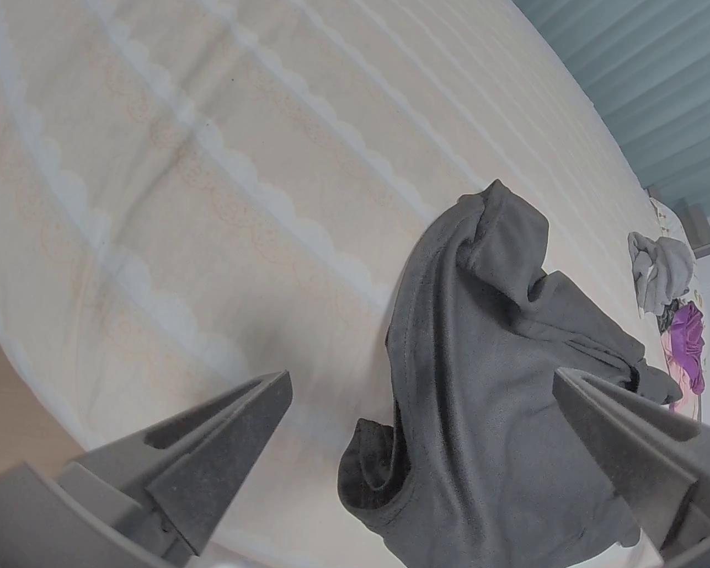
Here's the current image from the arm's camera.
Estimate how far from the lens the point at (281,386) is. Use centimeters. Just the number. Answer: 10.3
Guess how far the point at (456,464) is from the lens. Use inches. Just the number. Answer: 6.2
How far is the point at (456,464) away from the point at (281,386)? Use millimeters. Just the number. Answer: 126
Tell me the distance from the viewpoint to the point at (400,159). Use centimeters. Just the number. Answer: 20.0
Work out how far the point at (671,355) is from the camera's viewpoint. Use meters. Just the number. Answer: 0.438
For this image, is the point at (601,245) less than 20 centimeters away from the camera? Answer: no
